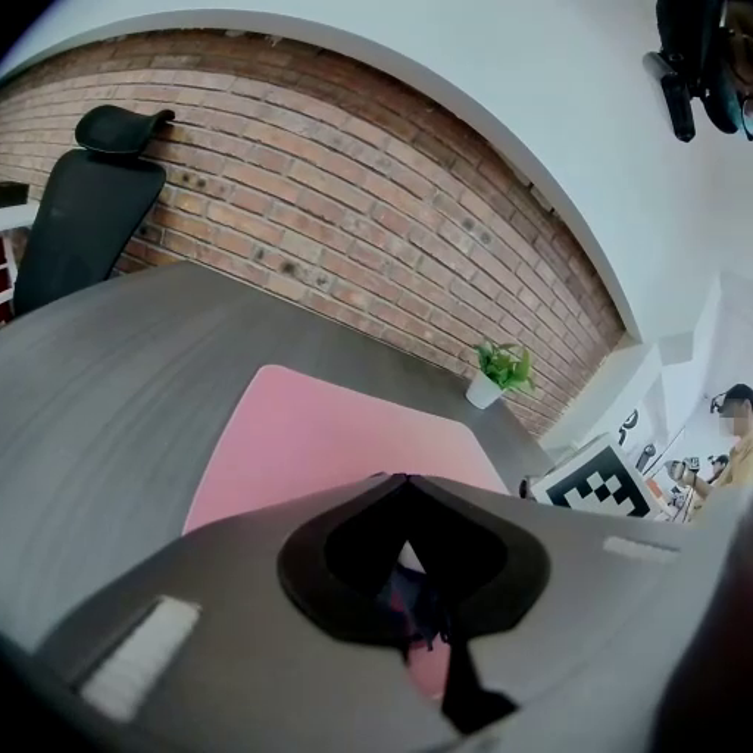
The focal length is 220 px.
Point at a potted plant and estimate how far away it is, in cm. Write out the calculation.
Pixel: (506, 369)
Endpoints: (475, 375), (530, 375)
Apparent size = 530 − 475 = 55 px
Real size ≈ 16.0 cm
Distance from the camera = focal length × real size / apparent size = 220 × 16.0 / 55 = 64.0 cm
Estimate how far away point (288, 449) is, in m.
0.22
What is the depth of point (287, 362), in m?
0.35
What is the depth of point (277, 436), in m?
0.23
